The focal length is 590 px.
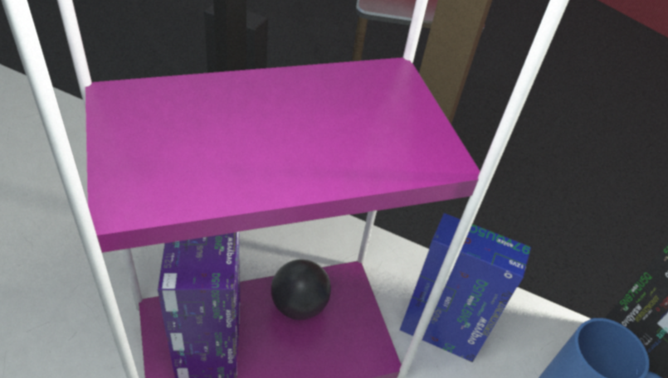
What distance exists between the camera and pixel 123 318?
66.0cm

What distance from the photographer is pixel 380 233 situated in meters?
0.785

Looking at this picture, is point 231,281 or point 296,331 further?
point 296,331

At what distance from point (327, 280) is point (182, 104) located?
28.0 centimetres

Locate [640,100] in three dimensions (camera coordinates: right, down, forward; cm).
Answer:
(135.4, -39.1, 259.8)

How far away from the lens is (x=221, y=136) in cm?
41.9

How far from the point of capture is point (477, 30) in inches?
70.34

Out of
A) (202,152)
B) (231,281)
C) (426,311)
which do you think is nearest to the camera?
(202,152)

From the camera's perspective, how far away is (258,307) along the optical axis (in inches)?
26.28

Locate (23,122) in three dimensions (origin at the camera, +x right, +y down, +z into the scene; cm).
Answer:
(-45.0, -9.7, 85.7)

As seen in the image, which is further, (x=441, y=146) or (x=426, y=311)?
(x=426, y=311)

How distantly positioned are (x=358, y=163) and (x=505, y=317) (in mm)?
396

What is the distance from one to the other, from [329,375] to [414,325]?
115 millimetres

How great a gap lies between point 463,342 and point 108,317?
1.294 feet

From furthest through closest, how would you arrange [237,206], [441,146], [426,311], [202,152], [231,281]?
[426,311]
[231,281]
[441,146]
[202,152]
[237,206]

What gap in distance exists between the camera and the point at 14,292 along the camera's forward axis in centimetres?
66.8

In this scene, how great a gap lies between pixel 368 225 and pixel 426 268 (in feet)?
0.343

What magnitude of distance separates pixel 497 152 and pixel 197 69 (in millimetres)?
2172

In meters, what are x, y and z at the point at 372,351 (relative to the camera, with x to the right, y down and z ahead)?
(0.042, 0.179, 0.645)

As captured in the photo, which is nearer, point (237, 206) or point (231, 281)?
point (237, 206)

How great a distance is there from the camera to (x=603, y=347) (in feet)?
2.044

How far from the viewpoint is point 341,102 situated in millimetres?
461

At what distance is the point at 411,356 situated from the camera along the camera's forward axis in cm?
60.2
